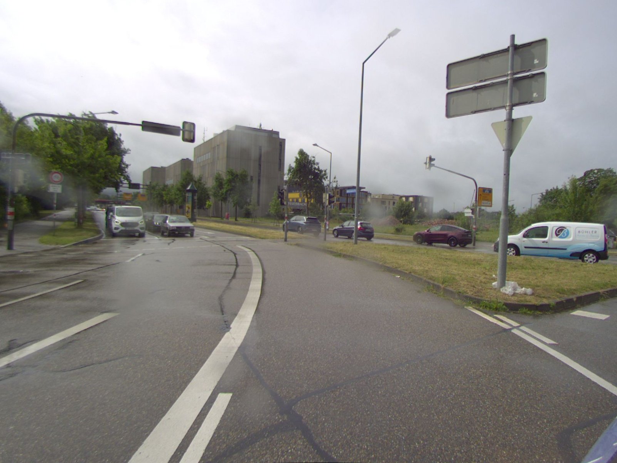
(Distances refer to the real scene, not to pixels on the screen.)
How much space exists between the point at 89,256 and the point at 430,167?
836 inches

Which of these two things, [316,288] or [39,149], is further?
[39,149]

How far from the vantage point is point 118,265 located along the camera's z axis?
1167 cm

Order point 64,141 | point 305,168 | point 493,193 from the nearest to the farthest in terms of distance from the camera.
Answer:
1. point 64,141
2. point 493,193
3. point 305,168

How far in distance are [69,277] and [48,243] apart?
36.4 ft

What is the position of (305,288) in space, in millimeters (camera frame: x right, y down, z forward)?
(-63, 1178, 8297)

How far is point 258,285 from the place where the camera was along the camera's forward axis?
8642mm

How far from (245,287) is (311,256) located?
6.98 meters

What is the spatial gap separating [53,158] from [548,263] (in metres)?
32.4

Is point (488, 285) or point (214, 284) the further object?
point (214, 284)

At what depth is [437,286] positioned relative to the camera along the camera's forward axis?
27.3ft

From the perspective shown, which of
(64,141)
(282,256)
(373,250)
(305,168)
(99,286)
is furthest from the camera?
(305,168)

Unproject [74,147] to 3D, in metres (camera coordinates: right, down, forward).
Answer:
(-17.32, -6.02, 28.96)

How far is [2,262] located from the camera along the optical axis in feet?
38.9

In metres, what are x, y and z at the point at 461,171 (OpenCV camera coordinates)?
(11.91, -4.44, 29.29)

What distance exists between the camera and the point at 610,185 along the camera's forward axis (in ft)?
244

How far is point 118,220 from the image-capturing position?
25291mm

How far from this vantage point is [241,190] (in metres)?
75.7

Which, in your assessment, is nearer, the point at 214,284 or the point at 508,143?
the point at 508,143

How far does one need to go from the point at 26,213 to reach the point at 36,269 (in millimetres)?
39233

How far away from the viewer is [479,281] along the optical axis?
8393mm

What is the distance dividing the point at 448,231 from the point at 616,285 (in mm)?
20364

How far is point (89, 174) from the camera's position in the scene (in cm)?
3255
